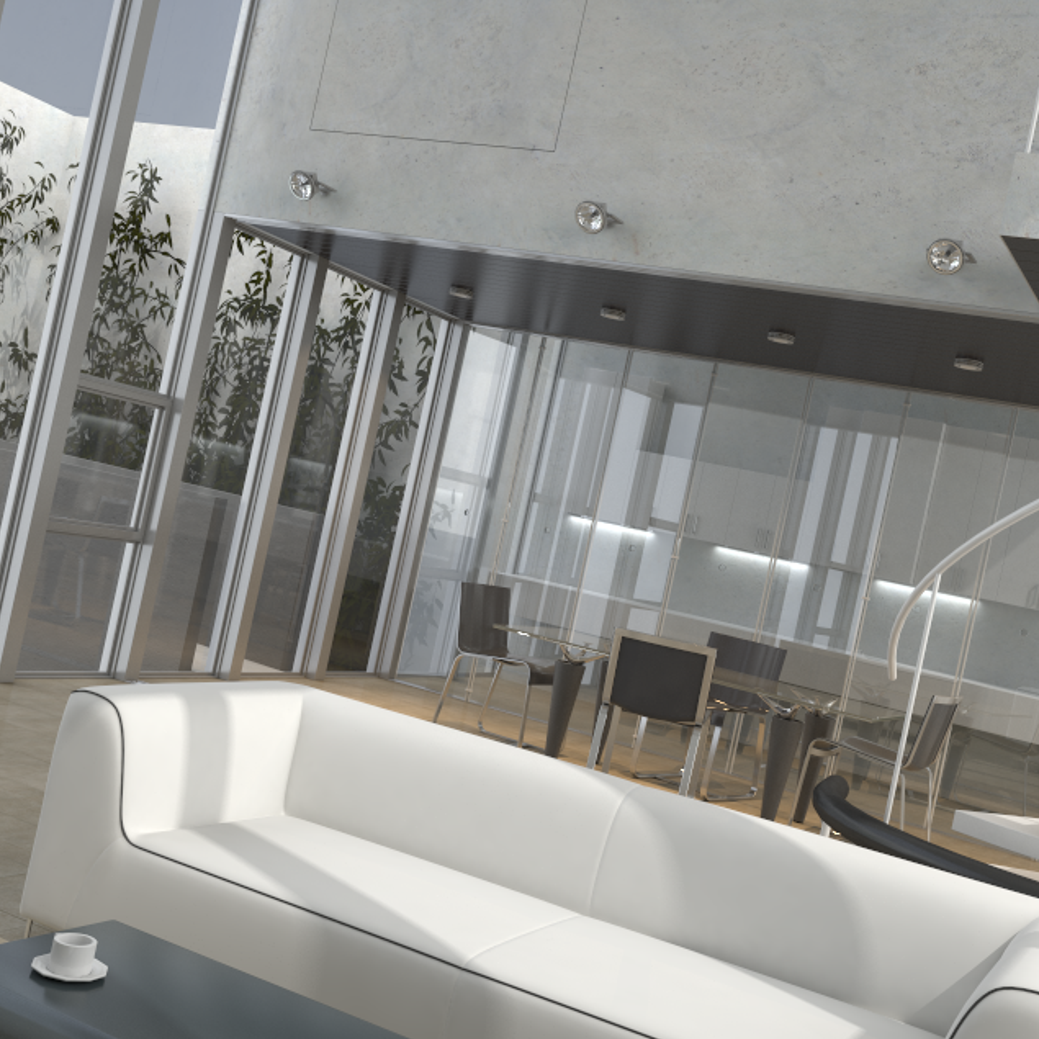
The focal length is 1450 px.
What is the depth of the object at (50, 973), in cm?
262.8
